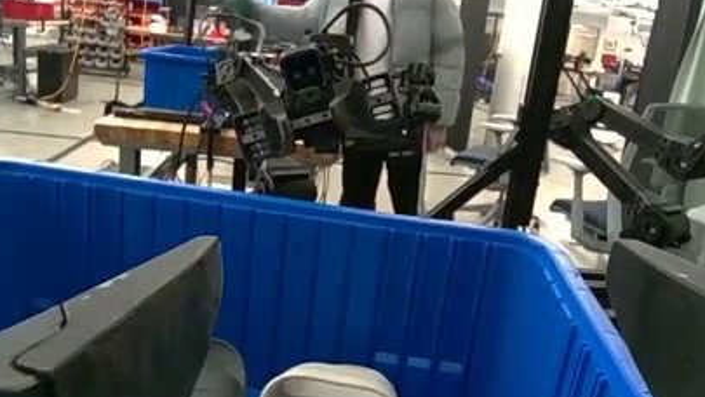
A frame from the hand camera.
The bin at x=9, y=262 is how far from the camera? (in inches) That's 23.5 inches.
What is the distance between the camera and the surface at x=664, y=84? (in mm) That's 3005 millimeters.
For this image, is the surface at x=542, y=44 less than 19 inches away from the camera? no
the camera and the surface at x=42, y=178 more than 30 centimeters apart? yes
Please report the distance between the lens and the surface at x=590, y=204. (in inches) That's 106.1 inches.
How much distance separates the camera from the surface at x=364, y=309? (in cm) The camera is 55.2 centimeters from the surface at x=364, y=309.
